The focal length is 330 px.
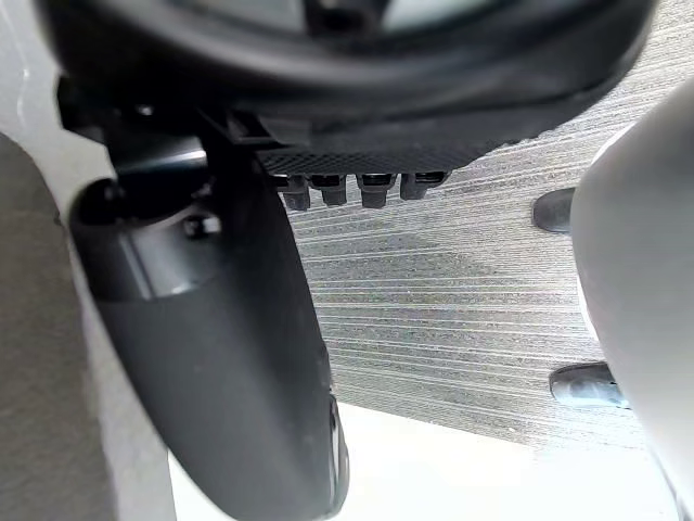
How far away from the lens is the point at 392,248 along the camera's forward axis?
0.69 meters

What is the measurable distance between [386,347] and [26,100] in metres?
0.69

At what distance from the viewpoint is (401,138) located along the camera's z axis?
0.06 m

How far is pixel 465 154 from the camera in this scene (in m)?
0.07

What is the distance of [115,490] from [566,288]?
0.62m

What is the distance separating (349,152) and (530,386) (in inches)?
26.32

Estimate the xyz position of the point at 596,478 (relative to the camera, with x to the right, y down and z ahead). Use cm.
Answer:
(42.4, 37.0, 55.3)

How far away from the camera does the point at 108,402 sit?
126mm

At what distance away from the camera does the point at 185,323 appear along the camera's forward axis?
45 mm

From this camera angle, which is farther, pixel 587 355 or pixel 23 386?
pixel 587 355

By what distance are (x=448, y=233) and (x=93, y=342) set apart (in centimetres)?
58.5

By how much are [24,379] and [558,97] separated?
159 millimetres

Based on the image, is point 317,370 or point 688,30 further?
point 688,30

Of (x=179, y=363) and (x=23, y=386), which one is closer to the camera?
(x=179, y=363)

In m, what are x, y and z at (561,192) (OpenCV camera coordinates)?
(0.336, -0.113, 0.521)

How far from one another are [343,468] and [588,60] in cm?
8.7

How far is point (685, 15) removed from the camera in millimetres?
437

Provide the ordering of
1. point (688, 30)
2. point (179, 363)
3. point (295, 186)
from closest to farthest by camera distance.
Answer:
point (179, 363), point (295, 186), point (688, 30)

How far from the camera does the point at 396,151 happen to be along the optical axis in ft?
0.23

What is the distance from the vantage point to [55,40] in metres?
0.04

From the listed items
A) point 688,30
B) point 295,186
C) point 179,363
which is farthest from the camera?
point 688,30

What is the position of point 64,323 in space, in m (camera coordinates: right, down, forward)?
(-0.102, 0.022, 0.116)

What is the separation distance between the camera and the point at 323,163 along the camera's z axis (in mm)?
82
